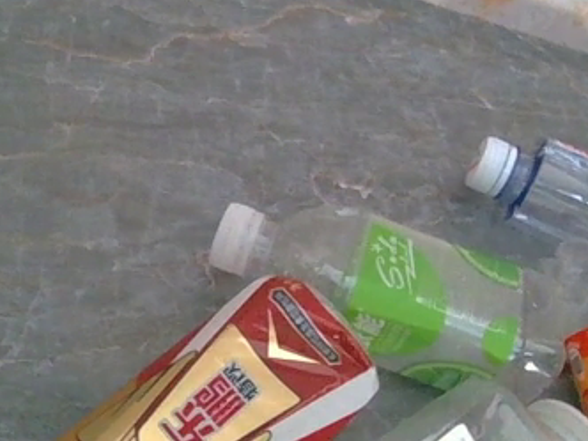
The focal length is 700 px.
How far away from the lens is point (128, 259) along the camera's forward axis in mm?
346

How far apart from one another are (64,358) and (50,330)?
0.015 meters

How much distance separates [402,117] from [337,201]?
92 millimetres

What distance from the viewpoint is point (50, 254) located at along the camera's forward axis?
336 mm

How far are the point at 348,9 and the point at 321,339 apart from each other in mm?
319

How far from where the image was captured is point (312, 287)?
0.285 metres

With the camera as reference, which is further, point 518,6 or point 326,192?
point 518,6

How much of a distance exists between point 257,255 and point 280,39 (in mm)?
217

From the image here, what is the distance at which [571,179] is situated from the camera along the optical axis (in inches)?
15.11

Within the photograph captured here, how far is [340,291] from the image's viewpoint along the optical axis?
30.2 centimetres

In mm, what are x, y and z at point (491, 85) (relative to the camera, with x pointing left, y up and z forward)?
(-142, 97, 502)

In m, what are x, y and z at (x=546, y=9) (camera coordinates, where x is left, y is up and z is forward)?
(-0.195, 0.163, 0.536)

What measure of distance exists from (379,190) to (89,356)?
0.192 m

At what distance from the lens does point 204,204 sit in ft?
1.237

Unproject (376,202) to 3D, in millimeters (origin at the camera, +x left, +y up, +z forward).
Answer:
(-47, 11, 407)

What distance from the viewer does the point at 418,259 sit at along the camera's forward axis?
0.315 metres

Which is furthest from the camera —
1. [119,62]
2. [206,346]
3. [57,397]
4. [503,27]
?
[503,27]

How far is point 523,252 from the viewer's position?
1.351ft

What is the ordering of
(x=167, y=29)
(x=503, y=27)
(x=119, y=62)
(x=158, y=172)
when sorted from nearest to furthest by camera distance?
(x=158, y=172)
(x=119, y=62)
(x=167, y=29)
(x=503, y=27)

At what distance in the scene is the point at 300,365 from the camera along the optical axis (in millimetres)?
263

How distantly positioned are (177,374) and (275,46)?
283mm

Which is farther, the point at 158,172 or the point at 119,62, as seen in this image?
the point at 119,62
